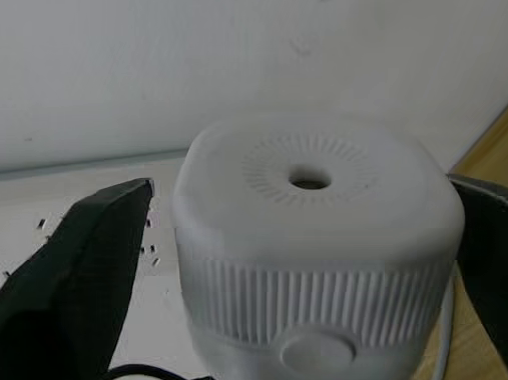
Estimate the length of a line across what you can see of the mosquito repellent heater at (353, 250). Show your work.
Real size ≈ 5.0 cm
Edges: (178, 250), (456, 250)
Size in the image = 456 − 178 = 278 px
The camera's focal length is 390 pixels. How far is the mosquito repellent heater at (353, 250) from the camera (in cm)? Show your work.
Distance = focal length × real size ÷ size in the image = 390 × 5.0 ÷ 278 = 7.0 cm
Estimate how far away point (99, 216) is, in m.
0.071
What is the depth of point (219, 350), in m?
0.071
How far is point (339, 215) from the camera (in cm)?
7.0
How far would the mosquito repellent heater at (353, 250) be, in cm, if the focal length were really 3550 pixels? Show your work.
Distance = focal length × real size ÷ size in the image = 3550 × 5.0 ÷ 278 = 63.8 cm
